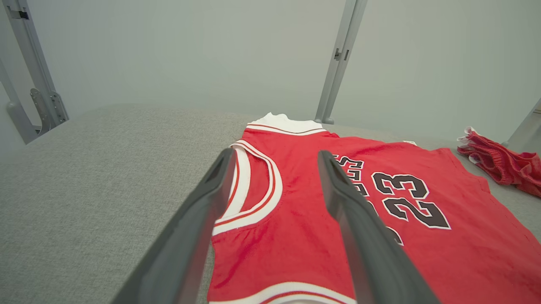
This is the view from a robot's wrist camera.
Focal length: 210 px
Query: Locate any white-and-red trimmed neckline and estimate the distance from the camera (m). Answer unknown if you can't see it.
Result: (275,192), 0.25 metres
